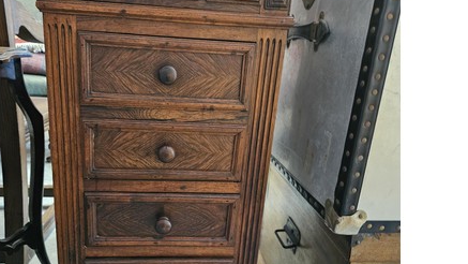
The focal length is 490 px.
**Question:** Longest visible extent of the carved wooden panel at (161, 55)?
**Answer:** around 25cm

